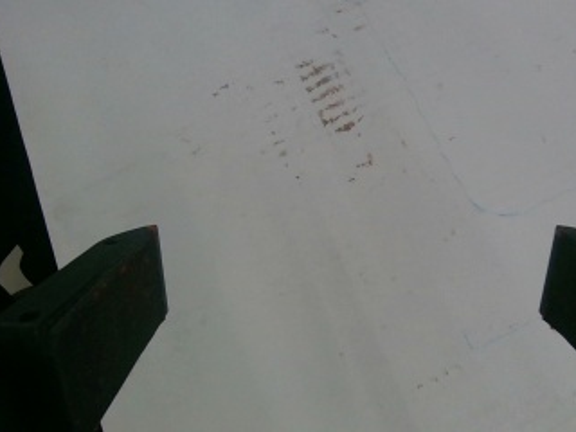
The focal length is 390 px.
Operator: how far away is the surface at (445, 405) from the surface at (474, 121)
Answer in mm. No need to be exact.
Robot: 216 mm.
Operator: Which one is more in the foreground, the surface at (287, 18) or the surface at (445, 405)?
Robot: The surface at (445, 405).
Operator: What depth does the camera see the surface at (6, 209) at in mm? No need to be exact.
Robot: 412 mm.
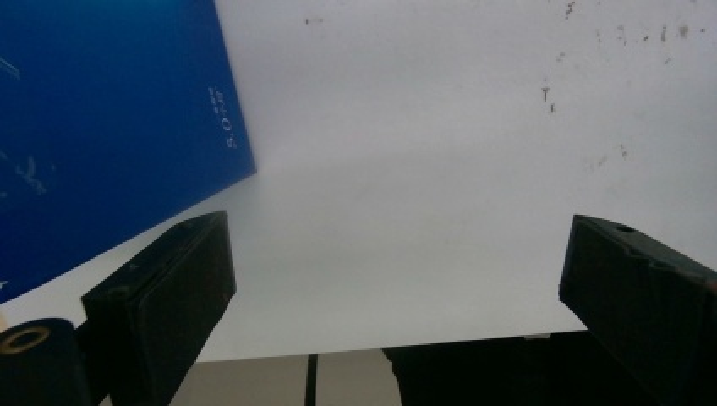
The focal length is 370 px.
Operator: how far away is the surface at (398, 71) from the surface at (175, 73)
Answer in mm. No need to be exact.
Robot: 120 mm.
Operator: Which one is more in the foreground, the surface at (175, 73) or the surface at (129, 315)?
Robot: The surface at (129, 315).
Operator: What depth does the camera see the surface at (19, 322) at in mm? No need to be exact.
Robot: 288 mm.
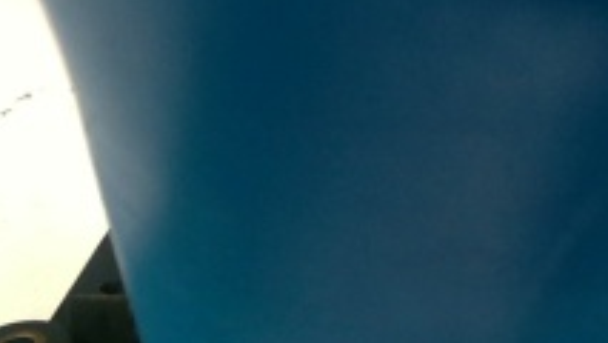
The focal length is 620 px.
Operator: how far away is the surface at (47, 161) from the surface at (24, 204)
Answer in mm. No need to be exact.
Robot: 20 mm.
Operator: Which one is more in the foreground, the surface at (9, 198) or the surface at (4, 30)?
Robot: The surface at (9, 198).
Operator: What depth does the camera see the surface at (49, 275) at in mm? No need to be exact.
Robot: 184 mm.
